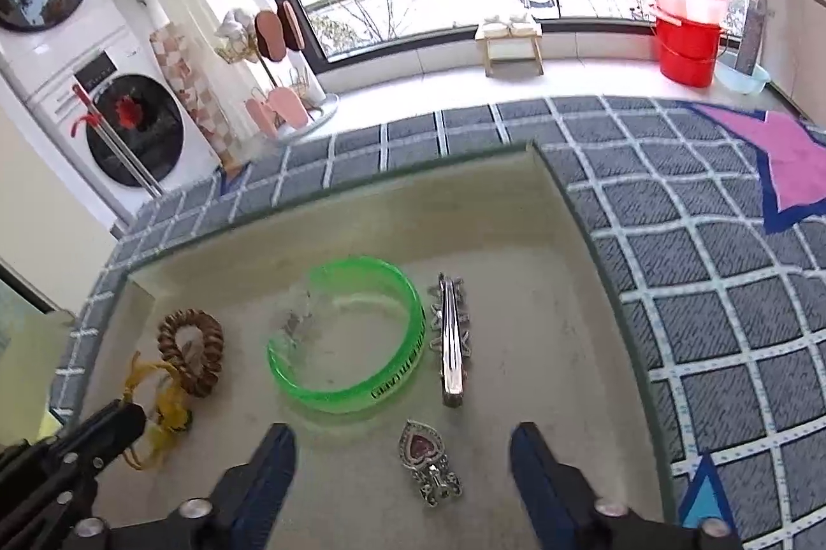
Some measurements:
will need to grip the silver hair clip at [420, 446], how wide is it
15 millimeters.
Could you estimate how far the silver hair clip at [420, 446] is from the camera?
[A] 146 millimeters [B] 222 millimeters [C] 96 millimeters [D] 337 millimeters
A
